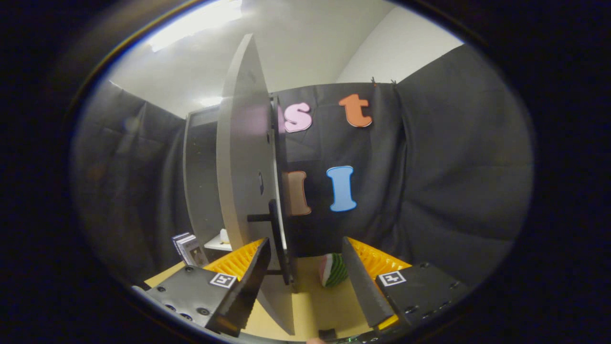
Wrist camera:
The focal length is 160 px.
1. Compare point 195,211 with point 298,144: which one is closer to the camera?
Point 195,211
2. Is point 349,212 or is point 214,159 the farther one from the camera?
Point 349,212
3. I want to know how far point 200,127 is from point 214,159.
20.5 cm
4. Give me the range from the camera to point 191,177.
48.8 cm
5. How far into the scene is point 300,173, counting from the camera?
96.1 cm
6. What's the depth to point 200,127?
53.4 cm
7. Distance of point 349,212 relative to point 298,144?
58.5 cm
